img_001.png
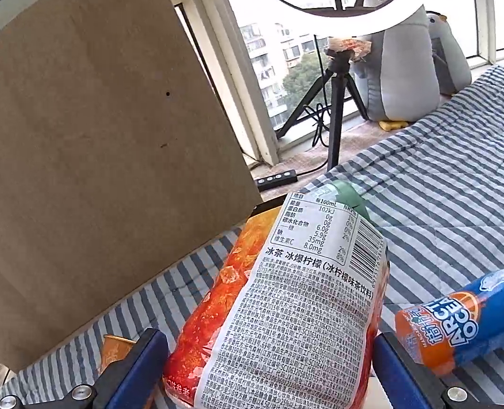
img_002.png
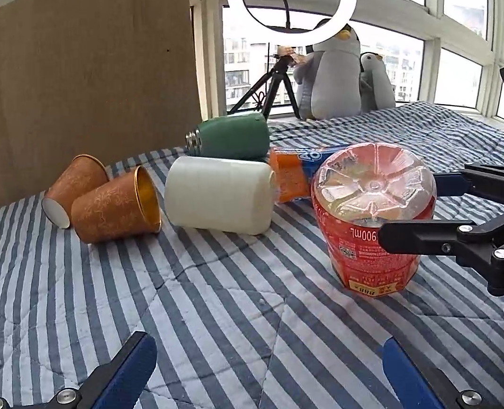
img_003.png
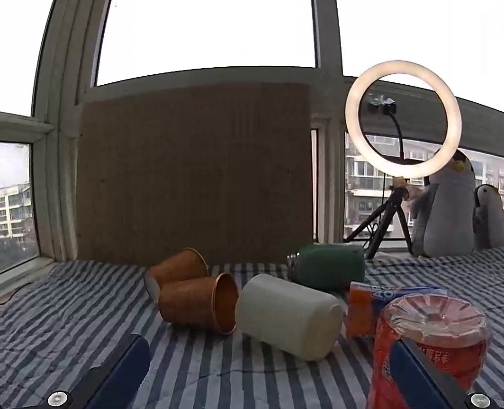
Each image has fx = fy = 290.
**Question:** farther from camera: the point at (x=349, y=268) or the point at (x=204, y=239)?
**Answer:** point at (x=204, y=239)

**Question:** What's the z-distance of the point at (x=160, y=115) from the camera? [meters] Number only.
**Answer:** 0.62

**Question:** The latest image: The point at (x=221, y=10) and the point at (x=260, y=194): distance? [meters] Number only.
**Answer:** 0.52

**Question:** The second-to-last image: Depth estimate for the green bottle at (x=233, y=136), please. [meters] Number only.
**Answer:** 0.44

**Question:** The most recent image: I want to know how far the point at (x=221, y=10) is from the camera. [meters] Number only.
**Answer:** 0.66

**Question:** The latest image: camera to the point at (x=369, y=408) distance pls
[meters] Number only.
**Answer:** 0.16

